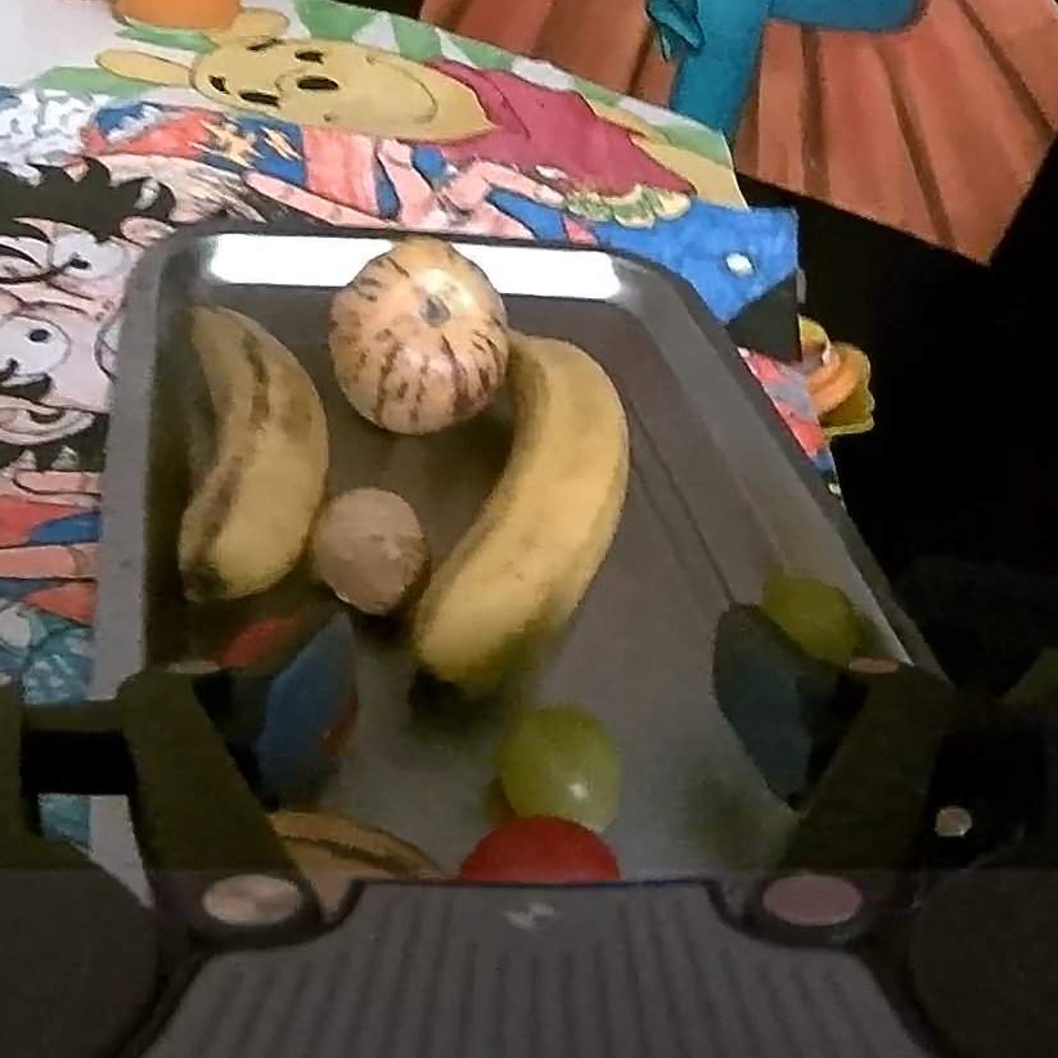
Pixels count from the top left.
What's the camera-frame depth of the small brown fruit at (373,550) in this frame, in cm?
21.2 cm
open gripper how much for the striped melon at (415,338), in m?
0.051 m
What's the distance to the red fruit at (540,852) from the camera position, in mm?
155 mm
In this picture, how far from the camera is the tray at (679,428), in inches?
12.3 in
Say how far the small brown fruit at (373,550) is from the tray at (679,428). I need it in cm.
13.3 cm
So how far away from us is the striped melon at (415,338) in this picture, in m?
0.251 m
